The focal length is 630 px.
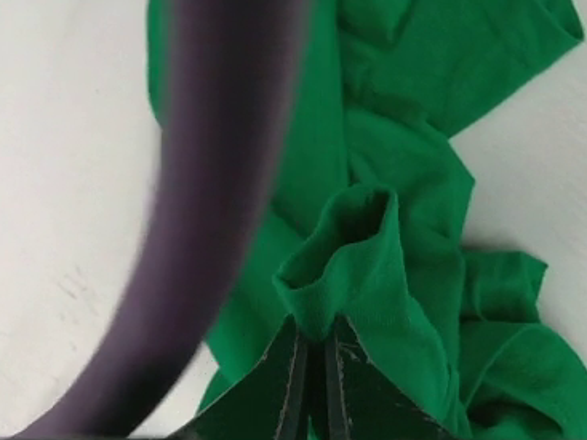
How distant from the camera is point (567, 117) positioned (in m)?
0.24

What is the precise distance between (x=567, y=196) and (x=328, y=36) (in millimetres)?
119

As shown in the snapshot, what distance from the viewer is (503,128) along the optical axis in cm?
25.3

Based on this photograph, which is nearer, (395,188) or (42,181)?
(395,188)

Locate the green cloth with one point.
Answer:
(354, 264)

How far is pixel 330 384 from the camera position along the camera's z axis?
0.10 metres

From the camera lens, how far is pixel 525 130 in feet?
0.81

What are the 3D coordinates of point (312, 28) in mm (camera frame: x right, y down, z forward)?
(8, -81, 272)

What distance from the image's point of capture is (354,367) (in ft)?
0.35

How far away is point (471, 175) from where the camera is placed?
261 millimetres

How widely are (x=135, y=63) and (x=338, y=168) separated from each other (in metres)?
0.14

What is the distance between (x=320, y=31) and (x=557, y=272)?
0.14 m

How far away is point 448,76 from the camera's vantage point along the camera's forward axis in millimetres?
259

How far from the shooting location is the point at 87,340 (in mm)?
413

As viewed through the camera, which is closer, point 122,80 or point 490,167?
point 490,167

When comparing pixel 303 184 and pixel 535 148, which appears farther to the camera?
pixel 303 184

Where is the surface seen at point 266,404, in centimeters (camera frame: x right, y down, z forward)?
(-0.4, 2.7, 9.0)

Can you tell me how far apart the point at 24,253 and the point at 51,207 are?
0.155ft
